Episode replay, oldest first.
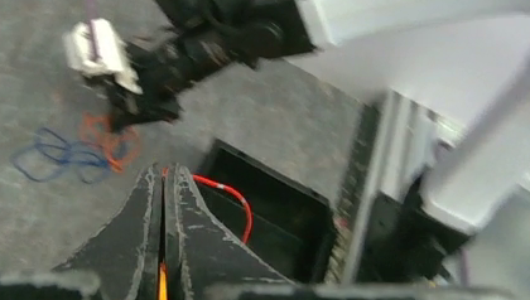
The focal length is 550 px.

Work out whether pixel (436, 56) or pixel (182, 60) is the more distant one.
pixel (436, 56)
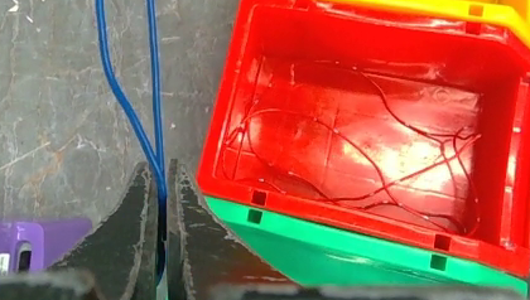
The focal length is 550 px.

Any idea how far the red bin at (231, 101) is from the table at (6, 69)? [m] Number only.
0.204
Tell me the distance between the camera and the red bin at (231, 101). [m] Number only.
0.298
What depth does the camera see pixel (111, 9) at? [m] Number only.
0.396
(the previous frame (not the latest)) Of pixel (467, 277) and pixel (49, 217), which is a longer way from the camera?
pixel (467, 277)
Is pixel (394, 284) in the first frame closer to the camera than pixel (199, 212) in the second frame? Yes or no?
no
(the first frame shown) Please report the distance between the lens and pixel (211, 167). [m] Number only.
0.590
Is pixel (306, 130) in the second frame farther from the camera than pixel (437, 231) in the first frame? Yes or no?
no
